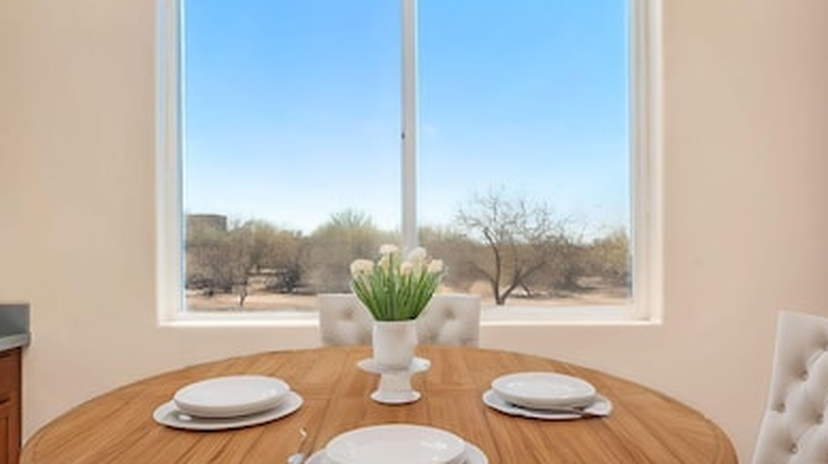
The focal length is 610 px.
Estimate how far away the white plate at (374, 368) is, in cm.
135.2
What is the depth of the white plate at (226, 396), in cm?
119.5
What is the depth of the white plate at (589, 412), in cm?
121.0
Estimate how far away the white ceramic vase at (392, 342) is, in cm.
127.9
